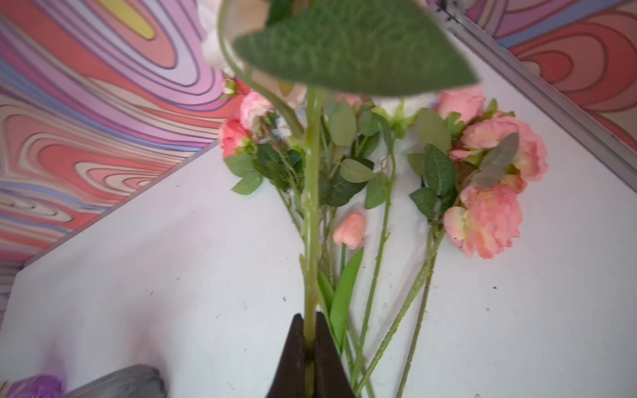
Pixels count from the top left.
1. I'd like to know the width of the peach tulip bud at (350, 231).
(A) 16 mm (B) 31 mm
B
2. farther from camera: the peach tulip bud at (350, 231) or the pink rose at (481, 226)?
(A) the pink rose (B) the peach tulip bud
B
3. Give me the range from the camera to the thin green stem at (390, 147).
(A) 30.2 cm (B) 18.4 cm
A
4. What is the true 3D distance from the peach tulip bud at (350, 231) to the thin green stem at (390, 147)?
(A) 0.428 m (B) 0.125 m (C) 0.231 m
B
